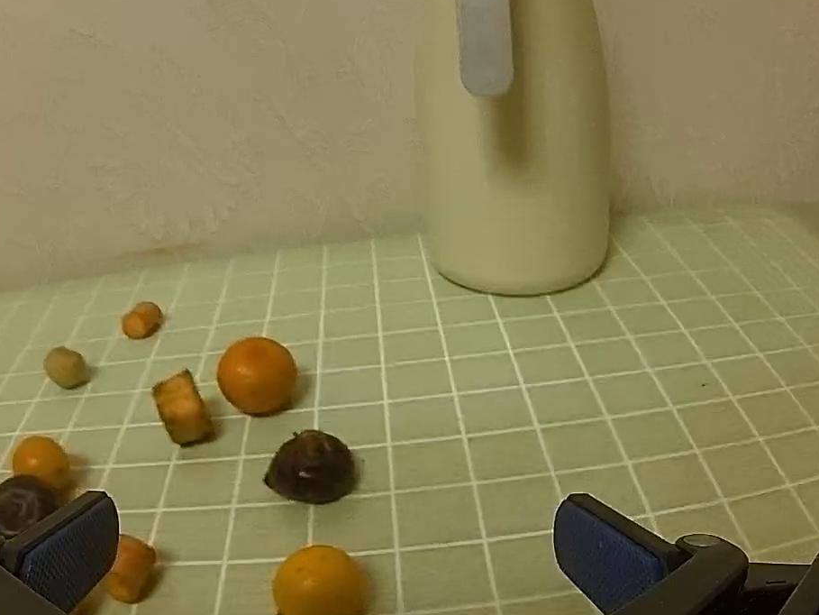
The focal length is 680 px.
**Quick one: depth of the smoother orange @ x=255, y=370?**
13.9 in, roughly.

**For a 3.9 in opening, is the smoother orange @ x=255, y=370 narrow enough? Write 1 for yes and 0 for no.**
1

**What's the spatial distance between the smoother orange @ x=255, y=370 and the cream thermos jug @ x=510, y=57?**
Around 8.2 in.

